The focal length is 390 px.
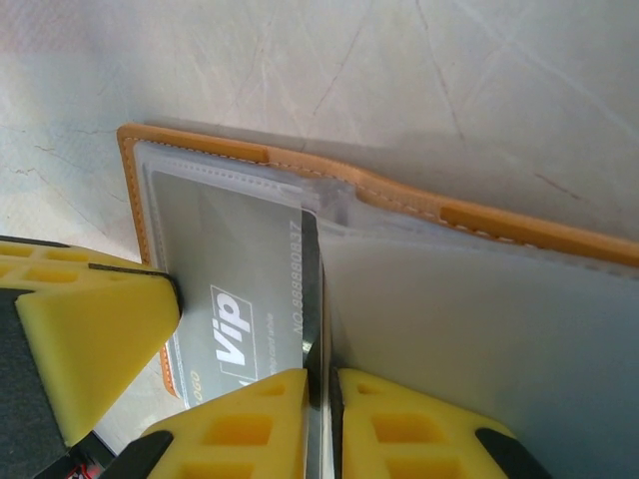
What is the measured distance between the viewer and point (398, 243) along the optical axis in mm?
65

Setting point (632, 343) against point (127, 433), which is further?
point (127, 433)

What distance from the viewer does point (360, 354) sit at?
8.0 cm

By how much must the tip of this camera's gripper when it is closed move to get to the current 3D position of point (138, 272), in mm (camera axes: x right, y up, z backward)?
(-49, 26, -13)

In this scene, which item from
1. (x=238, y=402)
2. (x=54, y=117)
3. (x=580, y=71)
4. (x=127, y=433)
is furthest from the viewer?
(x=127, y=433)

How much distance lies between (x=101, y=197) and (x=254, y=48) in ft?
0.330

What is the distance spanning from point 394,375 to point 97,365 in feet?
0.213

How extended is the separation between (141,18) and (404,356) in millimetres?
101

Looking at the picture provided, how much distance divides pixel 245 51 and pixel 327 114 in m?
0.024

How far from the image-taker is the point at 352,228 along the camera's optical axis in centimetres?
7.0

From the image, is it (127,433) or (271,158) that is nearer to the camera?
(271,158)

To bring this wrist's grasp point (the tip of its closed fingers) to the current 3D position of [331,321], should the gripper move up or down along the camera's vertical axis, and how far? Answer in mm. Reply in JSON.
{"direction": "up", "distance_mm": 18}

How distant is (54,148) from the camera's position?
0.520 feet

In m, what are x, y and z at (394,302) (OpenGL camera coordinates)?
(0.014, -0.011, -0.070)

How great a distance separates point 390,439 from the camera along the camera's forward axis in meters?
0.070

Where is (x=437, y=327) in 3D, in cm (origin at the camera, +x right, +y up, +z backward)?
(2.1, -1.5, -6.7)

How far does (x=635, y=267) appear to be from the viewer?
52 millimetres

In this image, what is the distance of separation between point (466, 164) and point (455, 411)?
0.139 feet

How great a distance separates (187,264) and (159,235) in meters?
0.013

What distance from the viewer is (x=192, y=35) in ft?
0.291

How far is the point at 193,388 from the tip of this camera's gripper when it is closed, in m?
0.057

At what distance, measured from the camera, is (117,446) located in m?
0.293

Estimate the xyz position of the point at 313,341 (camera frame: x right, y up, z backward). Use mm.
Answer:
(0, -22, -86)

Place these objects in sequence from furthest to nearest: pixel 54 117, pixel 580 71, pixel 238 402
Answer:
pixel 54 117, pixel 238 402, pixel 580 71

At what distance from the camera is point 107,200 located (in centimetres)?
14.6

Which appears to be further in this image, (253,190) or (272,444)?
(253,190)

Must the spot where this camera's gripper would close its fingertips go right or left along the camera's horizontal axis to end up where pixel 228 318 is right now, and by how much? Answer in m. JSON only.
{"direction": "left", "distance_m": 0.024}
